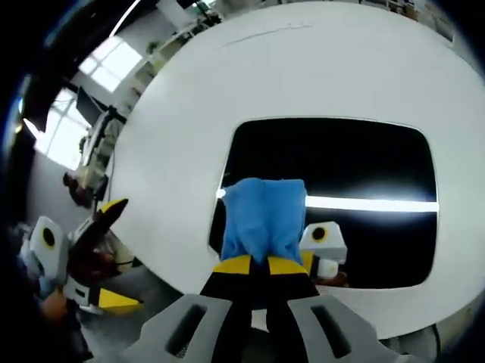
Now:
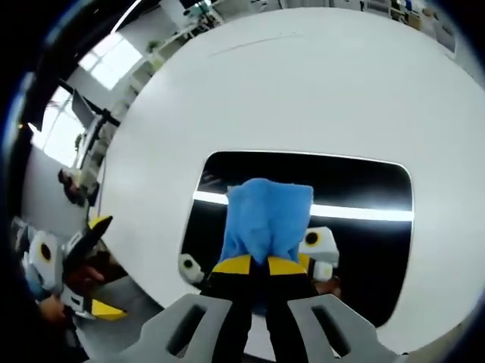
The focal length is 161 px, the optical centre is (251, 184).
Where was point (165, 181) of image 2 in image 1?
[185, 162]
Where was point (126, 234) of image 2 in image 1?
[141, 223]
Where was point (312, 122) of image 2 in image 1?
[330, 96]
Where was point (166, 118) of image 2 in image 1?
[179, 106]
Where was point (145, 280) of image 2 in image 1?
[163, 270]
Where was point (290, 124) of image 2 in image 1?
[310, 98]
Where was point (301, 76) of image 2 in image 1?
[312, 60]
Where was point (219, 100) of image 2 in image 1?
[236, 84]
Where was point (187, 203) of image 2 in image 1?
[213, 178]
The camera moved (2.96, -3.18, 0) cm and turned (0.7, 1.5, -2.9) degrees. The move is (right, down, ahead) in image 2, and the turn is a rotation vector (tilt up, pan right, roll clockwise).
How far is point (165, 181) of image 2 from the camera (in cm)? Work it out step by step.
Match in image 1: (185, 162)
Lens distortion: too large to triangulate
Estimated depth ≈ 22.0 cm
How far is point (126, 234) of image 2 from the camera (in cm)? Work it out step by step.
Match in image 1: (141, 223)
Lens distortion: too large to triangulate
Estimated depth ≈ 22.7 cm
